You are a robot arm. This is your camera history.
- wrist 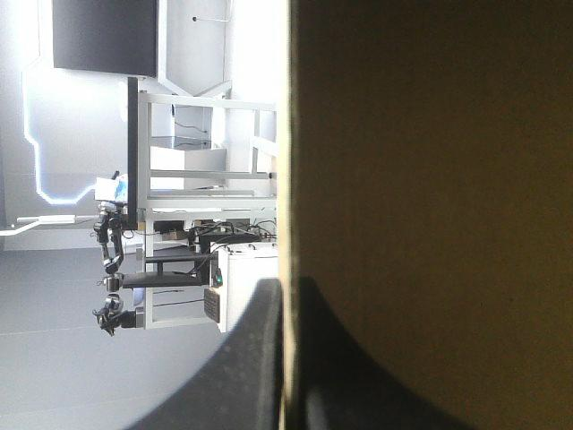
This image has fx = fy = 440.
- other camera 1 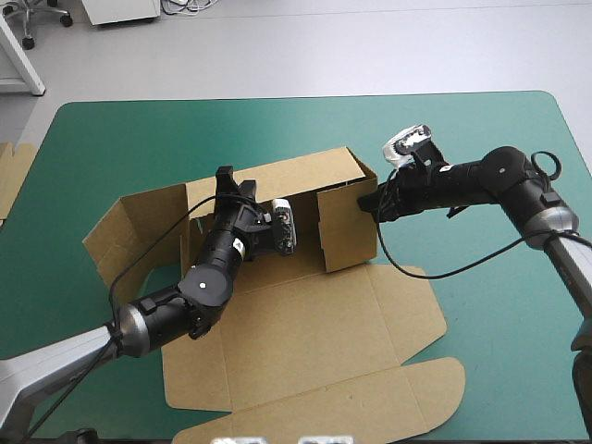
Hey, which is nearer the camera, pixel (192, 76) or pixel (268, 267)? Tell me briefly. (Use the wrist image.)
Looks like pixel (268, 267).
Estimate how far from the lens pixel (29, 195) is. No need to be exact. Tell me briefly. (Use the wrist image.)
4.4 metres, roughly.
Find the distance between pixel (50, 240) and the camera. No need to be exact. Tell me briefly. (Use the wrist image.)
Approximately 4.7 metres.
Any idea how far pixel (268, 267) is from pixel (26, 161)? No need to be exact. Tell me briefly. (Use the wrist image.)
I'd say 3.2 metres.
